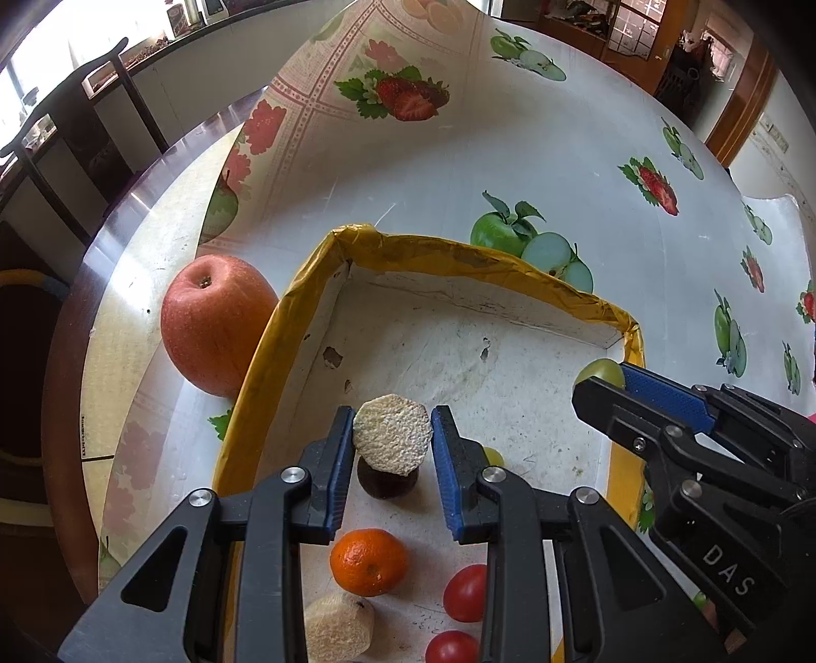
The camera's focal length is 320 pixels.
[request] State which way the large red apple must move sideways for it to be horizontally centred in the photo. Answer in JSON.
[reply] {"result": "right"}
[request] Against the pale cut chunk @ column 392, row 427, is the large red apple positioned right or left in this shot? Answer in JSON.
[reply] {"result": "left"}
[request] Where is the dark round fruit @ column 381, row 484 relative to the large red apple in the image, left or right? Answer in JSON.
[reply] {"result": "right"}
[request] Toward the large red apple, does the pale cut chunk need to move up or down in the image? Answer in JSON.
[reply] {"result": "up"}
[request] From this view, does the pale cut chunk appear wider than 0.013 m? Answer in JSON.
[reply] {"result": true}
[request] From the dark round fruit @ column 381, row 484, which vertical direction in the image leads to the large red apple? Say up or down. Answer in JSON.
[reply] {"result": "up"}
